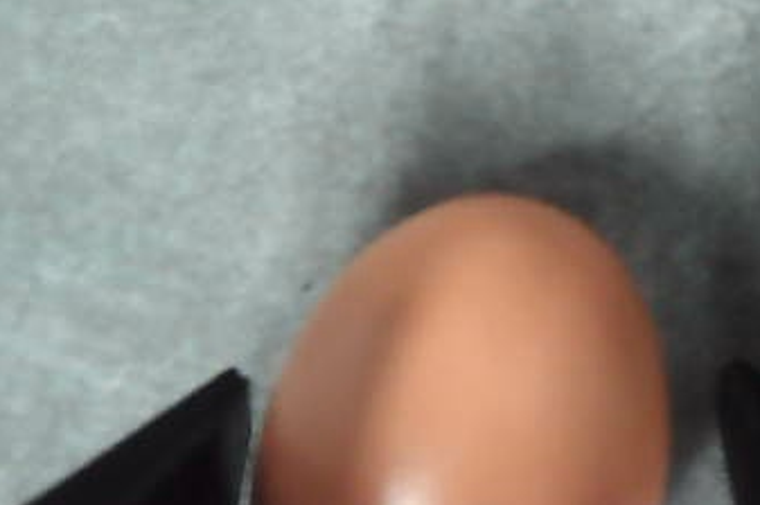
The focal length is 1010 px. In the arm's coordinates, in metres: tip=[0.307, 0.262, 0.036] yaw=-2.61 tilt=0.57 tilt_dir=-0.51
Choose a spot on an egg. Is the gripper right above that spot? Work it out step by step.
Egg: at (458, 479)
Spot straight below the gripper: (488, 398)
Gap right in the image ≈ 0.006 m, ignoring height (the point only appears left of the landing spot because of the viewpoint)
Gap up in the image ≈ -0.004 m
Image right, in the arm's axes = (cos(yaw), sin(yaw)) = (cos(-2.61), sin(-2.61)) = (-0.862, -0.507)
Image up, in the arm's axes = (-sin(yaw), cos(yaw)) = (0.507, -0.862)
Move = gap right × image right + gap up × image up = 0.006 × (-0.862, -0.507) + (-0.004) × (0.507, -0.862) = (-0.007, 0.000) m
Goal = tip + move = (0.307, 0.262) + (-0.007, 0.000) = (0.300, 0.262) m
Length of the move = √((-0.007)² + 0.000²) = 0.007 m
Lined up (within 0.02 m)? 0.007 < 0.02, so yes
